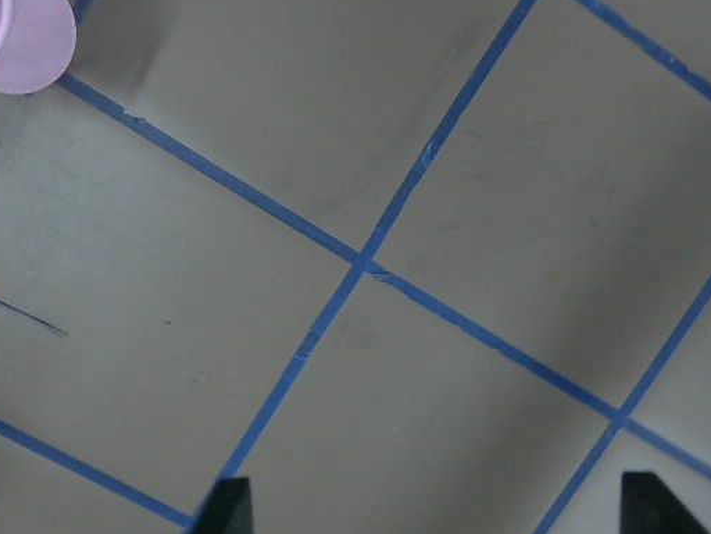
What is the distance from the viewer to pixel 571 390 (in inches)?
19.29

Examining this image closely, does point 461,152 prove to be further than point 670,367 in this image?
No

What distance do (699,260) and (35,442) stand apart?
1.666ft

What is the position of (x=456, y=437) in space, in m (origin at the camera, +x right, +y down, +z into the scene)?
(0.077, 0.130, 0.493)

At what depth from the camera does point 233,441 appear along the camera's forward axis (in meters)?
0.486

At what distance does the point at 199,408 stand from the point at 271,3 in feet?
0.946

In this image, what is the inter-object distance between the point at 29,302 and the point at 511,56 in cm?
37.6

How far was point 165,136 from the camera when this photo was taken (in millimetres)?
443

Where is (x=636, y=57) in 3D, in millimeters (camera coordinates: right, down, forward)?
(199, -148, 447)

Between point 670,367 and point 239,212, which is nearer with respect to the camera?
point 239,212

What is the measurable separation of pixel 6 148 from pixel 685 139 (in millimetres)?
473

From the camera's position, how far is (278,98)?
0.441 m

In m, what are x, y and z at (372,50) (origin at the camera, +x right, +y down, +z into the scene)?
(0.012, -0.147, 0.438)

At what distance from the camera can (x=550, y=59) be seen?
444 millimetres

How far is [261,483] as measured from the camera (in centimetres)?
49.3

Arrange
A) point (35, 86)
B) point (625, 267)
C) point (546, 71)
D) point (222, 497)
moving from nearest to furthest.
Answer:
1. point (222, 497)
2. point (35, 86)
3. point (546, 71)
4. point (625, 267)

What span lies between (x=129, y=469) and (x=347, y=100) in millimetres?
311

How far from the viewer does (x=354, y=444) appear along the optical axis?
490mm

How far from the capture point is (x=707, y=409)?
0.498 meters

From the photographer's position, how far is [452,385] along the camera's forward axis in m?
0.485

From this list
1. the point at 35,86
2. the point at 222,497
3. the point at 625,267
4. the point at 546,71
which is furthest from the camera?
the point at 625,267

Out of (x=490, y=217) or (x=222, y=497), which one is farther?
(x=490, y=217)

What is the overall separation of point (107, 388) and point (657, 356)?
0.411m
